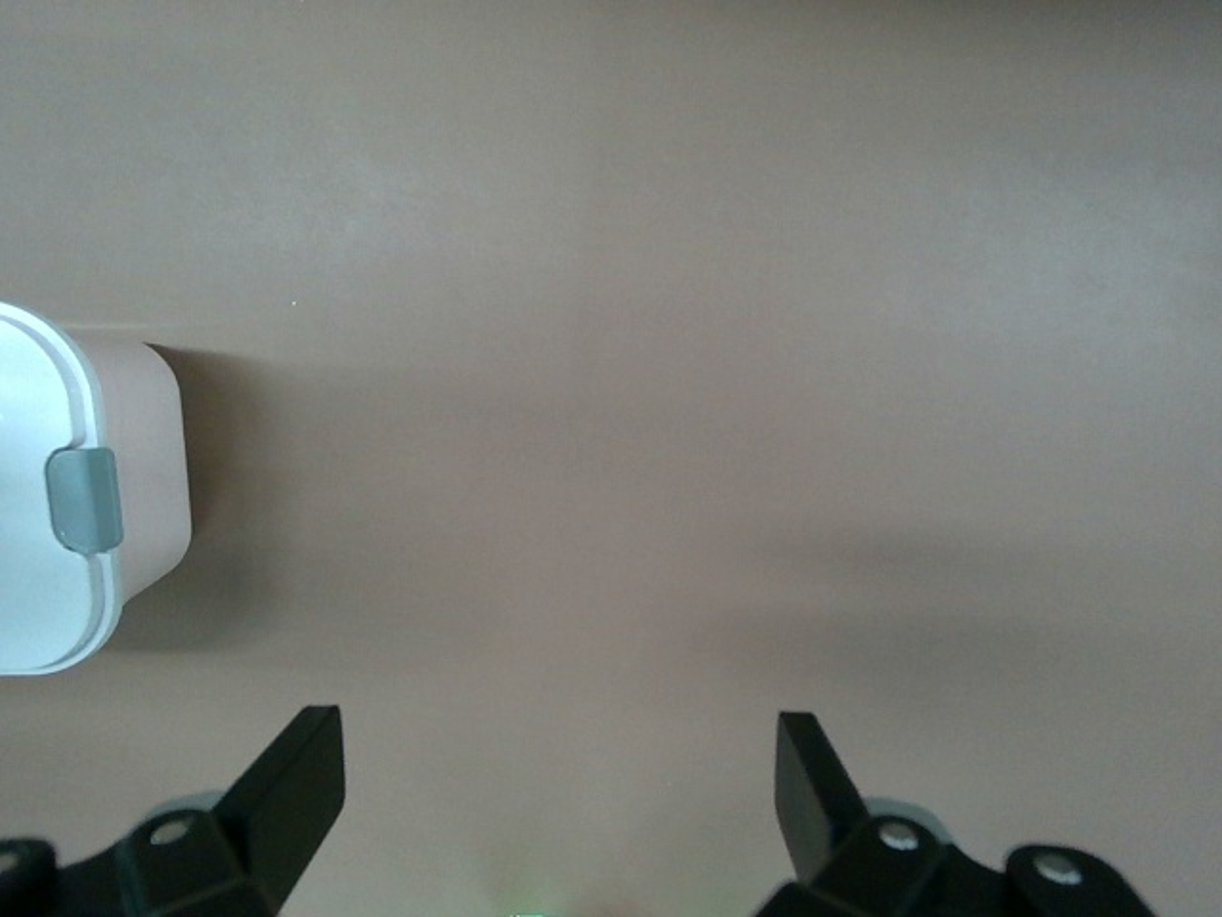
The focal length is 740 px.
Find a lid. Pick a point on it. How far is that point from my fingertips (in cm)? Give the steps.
Where the fingertips would meet: pixel (567, 730), depth ≈ 16.4 cm
Lid: pixel (62, 524), depth ≈ 43.9 cm
Ahead = object depth - fingertip depth = 43.9 - 16.4 = 27.5 cm
Right of the fingertips ≈ -32.2 cm
Down from the fingertips ≈ -2.2 cm
Distance = √(ahead² + right² + down²) = √(27.5² + (-32.2)² + (-2.2)²) = 42.4 cm
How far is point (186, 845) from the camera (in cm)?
10.9
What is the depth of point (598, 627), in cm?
62.1
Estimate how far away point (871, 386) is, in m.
0.585
